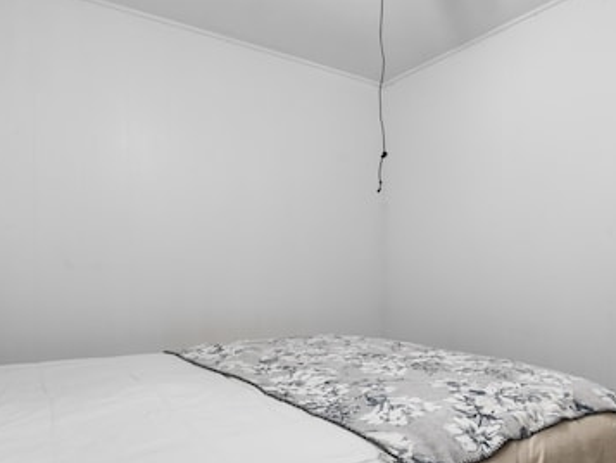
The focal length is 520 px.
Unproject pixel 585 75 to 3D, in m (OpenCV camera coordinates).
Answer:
(1.29, -0.72, 2.31)

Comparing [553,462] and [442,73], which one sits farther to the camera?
[442,73]

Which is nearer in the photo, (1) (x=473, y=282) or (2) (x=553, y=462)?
(2) (x=553, y=462)

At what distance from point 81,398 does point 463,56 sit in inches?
102

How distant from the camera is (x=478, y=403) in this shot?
1.24 meters

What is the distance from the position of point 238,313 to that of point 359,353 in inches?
44.4

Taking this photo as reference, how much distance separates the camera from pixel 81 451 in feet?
3.67

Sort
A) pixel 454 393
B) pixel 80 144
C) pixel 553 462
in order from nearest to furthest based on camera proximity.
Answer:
pixel 553 462 < pixel 454 393 < pixel 80 144

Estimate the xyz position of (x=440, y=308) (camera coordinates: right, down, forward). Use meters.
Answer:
(0.82, 0.47, 3.07)

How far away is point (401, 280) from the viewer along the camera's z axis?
342 centimetres

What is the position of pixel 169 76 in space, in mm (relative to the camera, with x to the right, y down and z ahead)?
(-693, -793, 2968)

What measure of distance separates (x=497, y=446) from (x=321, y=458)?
0.39m

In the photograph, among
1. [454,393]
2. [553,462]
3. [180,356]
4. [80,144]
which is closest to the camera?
[553,462]

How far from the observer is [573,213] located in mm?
2306

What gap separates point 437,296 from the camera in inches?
122

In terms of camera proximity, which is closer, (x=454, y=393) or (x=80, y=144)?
(x=454, y=393)

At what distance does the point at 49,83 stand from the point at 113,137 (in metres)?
0.33

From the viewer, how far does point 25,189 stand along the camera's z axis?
8.55 feet

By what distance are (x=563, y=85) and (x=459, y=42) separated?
771 millimetres

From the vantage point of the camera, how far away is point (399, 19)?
2.84 meters

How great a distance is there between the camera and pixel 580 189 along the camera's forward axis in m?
2.28

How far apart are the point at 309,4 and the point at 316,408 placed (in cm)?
213

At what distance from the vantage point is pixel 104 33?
2.82m
